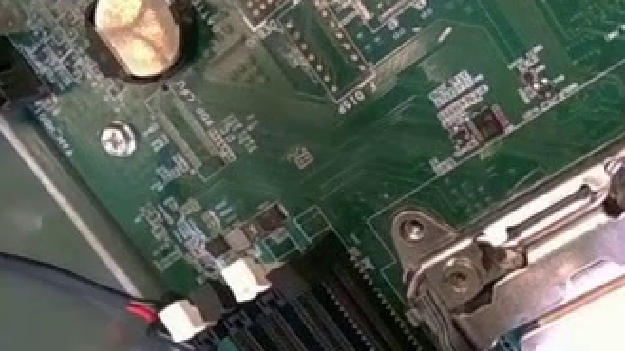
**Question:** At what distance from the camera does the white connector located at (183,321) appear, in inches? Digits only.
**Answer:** 6.3

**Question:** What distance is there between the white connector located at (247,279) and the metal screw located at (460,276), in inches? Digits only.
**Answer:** 1.7

